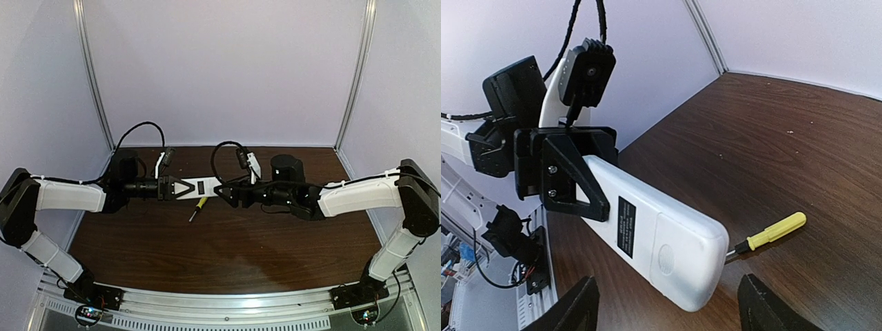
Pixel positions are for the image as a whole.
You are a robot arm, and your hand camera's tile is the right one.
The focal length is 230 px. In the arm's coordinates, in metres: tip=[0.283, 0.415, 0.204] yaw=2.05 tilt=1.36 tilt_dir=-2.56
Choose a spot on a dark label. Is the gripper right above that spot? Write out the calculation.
Dark label: pixel (627, 226)
Going straight down, the gripper lands at: (685, 301)
Gap right in the picture ≈ -0.027 m
Gap up in the picture ≈ 0.044 m
Picture right, in the arm's axes = (cos(yaw), sin(yaw)) = (cos(2.05), sin(2.05)) = (-0.461, 0.887)
Picture up, in the arm's axes = (-sin(yaw), cos(yaw)) = (-0.887, -0.461)
Move = gap right × picture right + gap up × picture up = -0.027 × (-0.461, 0.887) + 0.044 × (-0.887, -0.461) = (-0.027, -0.044) m
Goal = tip + move = (0.283, 0.415) + (-0.027, -0.044) = (0.256, 0.371) m
Distance to move = √((-0.027)² + (-0.044)²) = 0.052 m
Lined up (within 0.02 m)? 0.052 ≥ 0.02, so no
